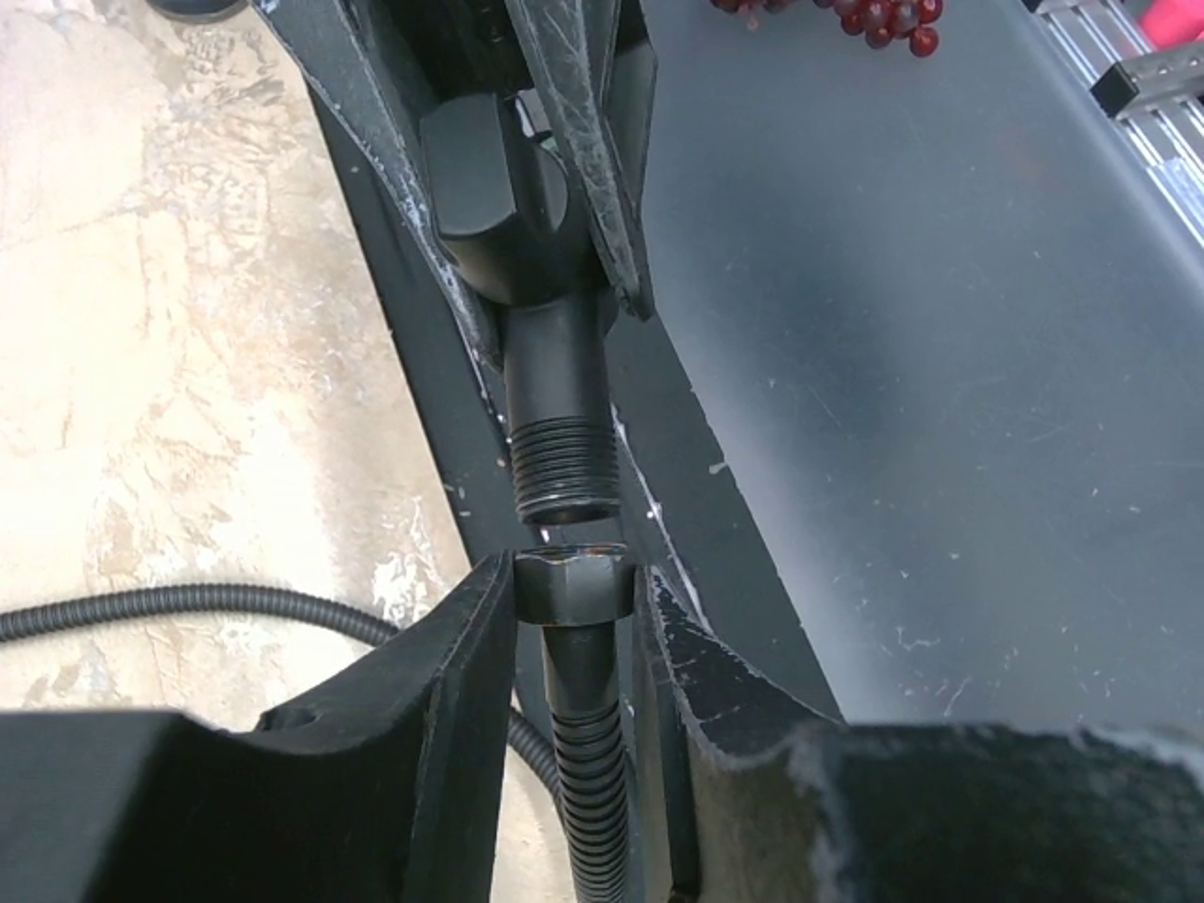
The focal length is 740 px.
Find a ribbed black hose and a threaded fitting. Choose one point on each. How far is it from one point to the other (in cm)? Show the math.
Ribbed black hose: pixel (198, 597), depth ~ 35.7 cm
Threaded fitting: pixel (561, 459), depth ~ 13.1 cm
Difference across the image ~ 20.6 cm
Depth difference = 35.7 - 13.1 = 22.6 cm
Total distance = sqrt(difference across the image**2 + depth difference**2) = sqrt(20.6**2 + 22.6**2) = 30.6 cm
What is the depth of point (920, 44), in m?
0.530
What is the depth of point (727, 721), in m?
0.074
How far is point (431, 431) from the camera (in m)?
0.409
